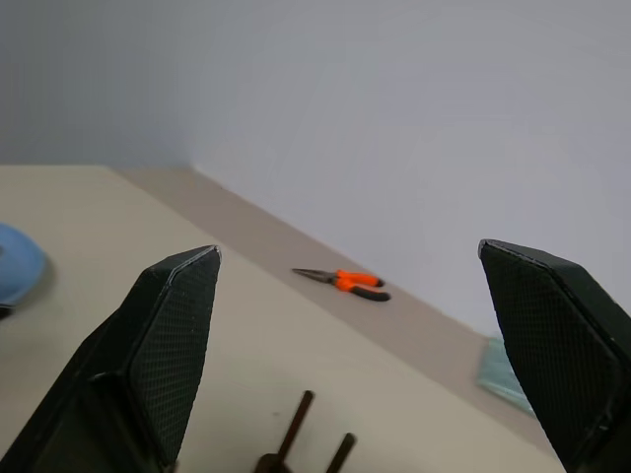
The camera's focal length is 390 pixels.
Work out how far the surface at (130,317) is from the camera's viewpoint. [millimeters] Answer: 65
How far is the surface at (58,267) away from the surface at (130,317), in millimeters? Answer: 424
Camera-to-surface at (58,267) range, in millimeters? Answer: 413
